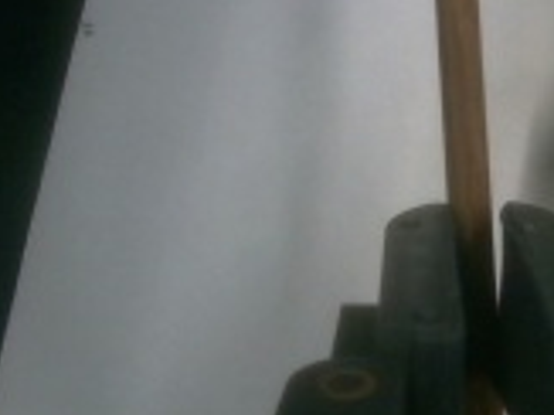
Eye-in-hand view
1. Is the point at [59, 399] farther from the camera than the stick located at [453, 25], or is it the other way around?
The point at [59, 399], it's more distant.
